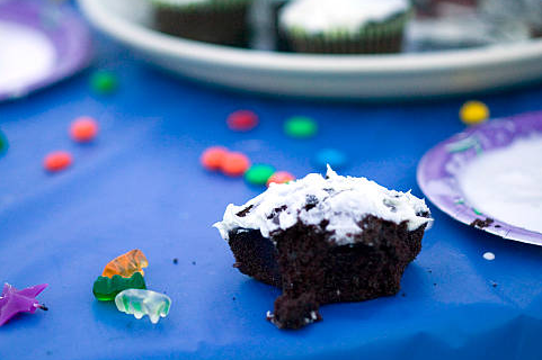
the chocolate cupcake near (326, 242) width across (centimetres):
7.1
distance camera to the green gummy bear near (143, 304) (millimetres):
340
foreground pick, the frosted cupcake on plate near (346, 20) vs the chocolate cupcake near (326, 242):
chocolate cupcake
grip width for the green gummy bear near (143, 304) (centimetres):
1.1
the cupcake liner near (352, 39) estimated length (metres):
0.060
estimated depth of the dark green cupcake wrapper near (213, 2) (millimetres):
538
